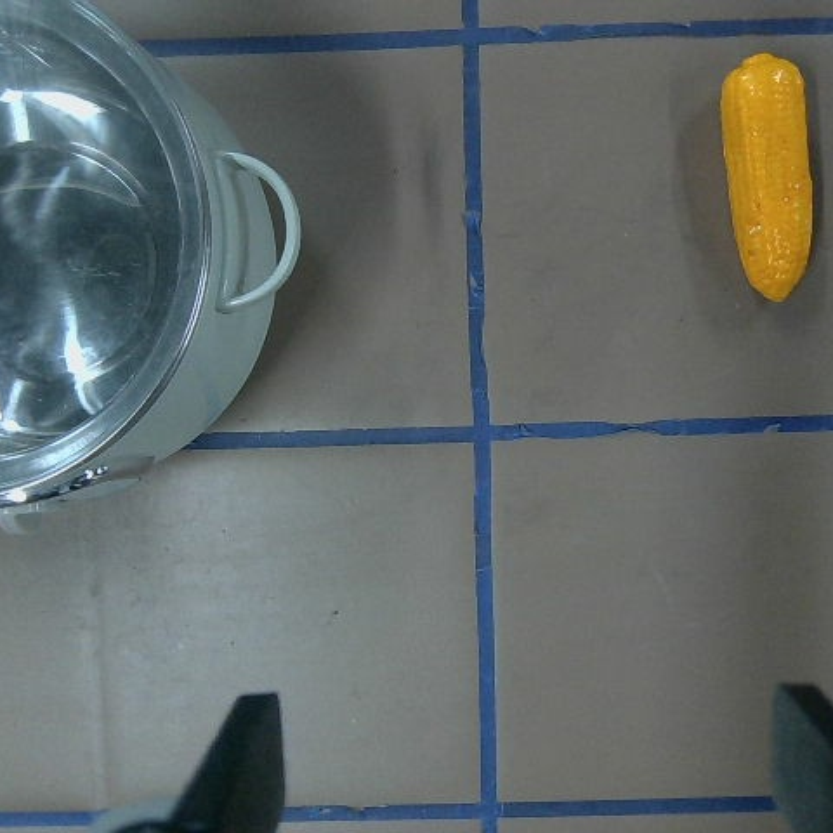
Aiming the tool tip at the corn without moving forward requires 6 inches to the right and 7 inches up.
The corn lies at roughly 18 inches from the camera.
